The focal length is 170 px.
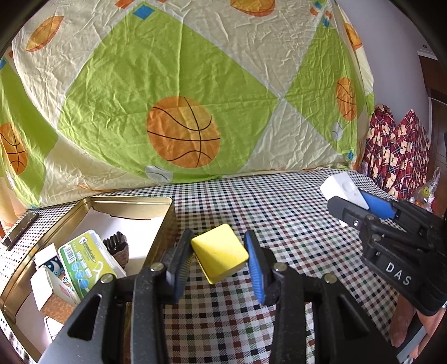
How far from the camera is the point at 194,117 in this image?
1.069ft

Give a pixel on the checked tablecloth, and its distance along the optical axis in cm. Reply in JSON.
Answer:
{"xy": [279, 202], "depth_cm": 33.2}

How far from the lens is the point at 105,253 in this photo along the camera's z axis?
12.3 cm

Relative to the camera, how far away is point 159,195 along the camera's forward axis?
0.362 metres

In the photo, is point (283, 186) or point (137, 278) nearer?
point (137, 278)

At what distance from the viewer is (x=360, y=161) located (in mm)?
560

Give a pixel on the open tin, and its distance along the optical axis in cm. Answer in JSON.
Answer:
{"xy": [167, 221], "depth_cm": 21.5}

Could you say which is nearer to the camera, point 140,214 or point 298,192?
point 140,214

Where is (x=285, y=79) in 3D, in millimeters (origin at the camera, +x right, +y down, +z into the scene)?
(166, -279, 335)

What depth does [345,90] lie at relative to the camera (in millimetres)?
380

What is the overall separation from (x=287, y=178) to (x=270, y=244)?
0.254 metres

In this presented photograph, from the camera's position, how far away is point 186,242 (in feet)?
0.333

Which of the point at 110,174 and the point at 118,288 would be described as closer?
the point at 118,288

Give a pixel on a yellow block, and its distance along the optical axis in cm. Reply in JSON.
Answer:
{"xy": [220, 253], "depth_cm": 9.9}

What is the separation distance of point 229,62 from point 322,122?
325mm

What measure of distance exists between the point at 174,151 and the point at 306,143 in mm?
356

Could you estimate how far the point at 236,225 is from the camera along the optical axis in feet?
0.901

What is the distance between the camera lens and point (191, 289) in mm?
166

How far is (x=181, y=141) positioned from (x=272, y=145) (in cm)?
22.3

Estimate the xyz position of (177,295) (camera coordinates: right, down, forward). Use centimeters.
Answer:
(-2.0, 4.9, 6.9)
